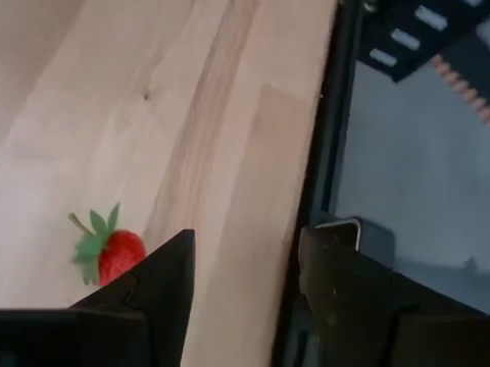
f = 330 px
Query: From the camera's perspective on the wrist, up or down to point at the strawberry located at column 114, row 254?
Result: down
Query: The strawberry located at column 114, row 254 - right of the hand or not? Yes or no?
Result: no
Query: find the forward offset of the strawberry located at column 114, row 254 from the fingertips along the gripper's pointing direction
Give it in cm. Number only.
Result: 4.0
